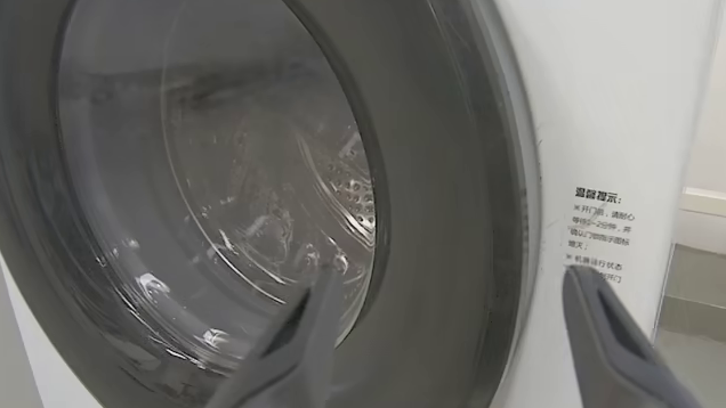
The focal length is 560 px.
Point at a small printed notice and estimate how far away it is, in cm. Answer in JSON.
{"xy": [599, 229], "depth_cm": 28.2}
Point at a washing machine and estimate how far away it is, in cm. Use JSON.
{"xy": [330, 1], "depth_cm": 27.3}
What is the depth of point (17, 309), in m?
0.570
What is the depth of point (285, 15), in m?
0.336
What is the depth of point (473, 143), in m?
0.253
